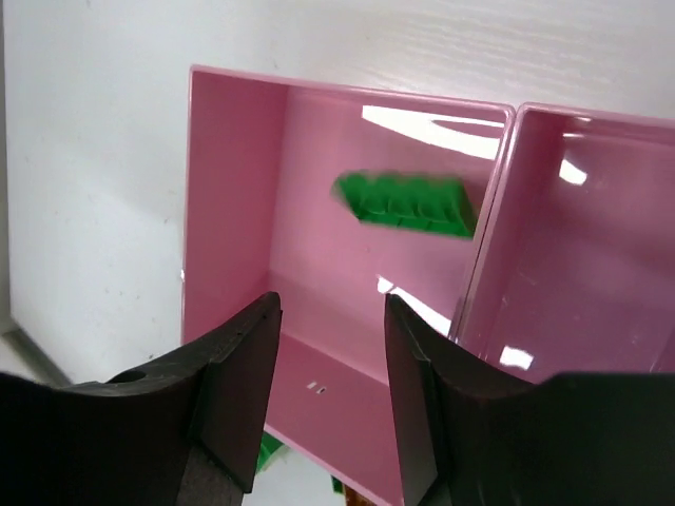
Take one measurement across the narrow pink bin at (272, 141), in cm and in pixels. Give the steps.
Physical size ≈ 18.8 cm
Opposite edges: (308, 454), (353, 90)
Size in the image = √((353 - 308)² + (454 - 90)²) = 367 px
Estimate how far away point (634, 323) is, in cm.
17.6
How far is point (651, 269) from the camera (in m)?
0.169
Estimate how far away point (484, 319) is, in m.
0.192
